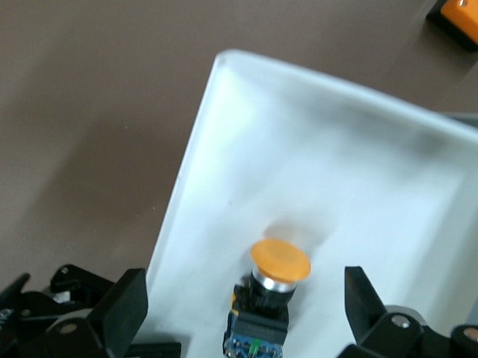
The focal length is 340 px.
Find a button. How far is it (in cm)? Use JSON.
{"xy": [279, 263], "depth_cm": 19.5}
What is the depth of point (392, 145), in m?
0.218
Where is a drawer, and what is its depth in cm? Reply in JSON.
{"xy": [249, 158], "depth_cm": 21.4}
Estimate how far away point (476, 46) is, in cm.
39.8
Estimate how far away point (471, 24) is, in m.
0.361
